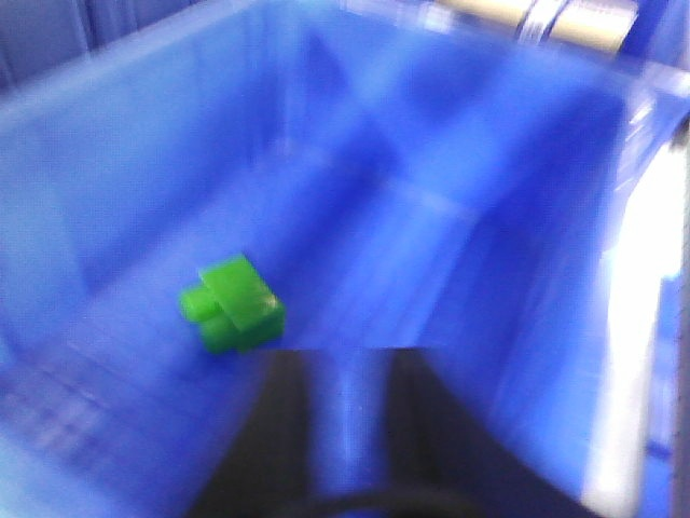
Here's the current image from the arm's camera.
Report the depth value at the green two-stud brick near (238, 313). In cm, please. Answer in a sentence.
The z-distance from the camera to the green two-stud brick near (238, 313) is 38 cm.
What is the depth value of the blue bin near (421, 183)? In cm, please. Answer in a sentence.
From the viewpoint of this photo, the blue bin near (421, 183) is 56 cm away.
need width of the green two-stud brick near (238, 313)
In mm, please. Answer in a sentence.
For the green two-stud brick near (238, 313), the width is 57 mm.
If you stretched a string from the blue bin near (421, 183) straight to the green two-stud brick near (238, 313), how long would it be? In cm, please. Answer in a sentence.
The 3D distance between the blue bin near (421, 183) and the green two-stud brick near (238, 313) comes to 26 cm.
